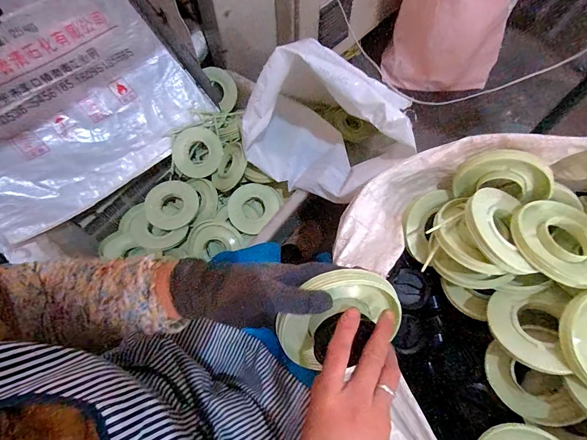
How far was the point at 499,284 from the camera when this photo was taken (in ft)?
1.529

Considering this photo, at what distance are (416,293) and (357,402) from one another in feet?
1.097

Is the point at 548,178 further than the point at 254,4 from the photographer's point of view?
No

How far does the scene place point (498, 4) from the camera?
2.767 ft

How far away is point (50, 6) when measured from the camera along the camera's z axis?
0.730m

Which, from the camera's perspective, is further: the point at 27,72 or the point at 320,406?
the point at 27,72

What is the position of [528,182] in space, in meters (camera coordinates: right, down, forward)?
(0.359, -0.057, 0.484)

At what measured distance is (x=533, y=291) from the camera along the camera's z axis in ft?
1.517

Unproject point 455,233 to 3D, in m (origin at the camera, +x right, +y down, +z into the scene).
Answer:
(0.250, 0.021, 0.490)

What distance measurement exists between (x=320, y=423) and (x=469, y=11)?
1.031 metres

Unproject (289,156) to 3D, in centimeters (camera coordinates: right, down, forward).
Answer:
(-0.9, -15.7, 78.6)

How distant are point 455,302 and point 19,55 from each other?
104.2 centimetres

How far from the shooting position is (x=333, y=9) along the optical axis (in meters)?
0.925

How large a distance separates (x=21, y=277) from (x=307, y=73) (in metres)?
0.703

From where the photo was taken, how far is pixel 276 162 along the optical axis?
2.616 feet

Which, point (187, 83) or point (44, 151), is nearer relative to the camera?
point (44, 151)

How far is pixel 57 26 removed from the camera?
73.9 cm

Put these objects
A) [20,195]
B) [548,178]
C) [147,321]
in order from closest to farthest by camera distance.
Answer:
[147,321], [548,178], [20,195]

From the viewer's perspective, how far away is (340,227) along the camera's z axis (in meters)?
0.504

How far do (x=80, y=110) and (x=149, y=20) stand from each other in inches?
11.29

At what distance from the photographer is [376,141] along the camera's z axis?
103.4 cm

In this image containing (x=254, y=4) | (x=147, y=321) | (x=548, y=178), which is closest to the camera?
(x=147, y=321)

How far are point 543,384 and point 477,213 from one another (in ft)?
0.877
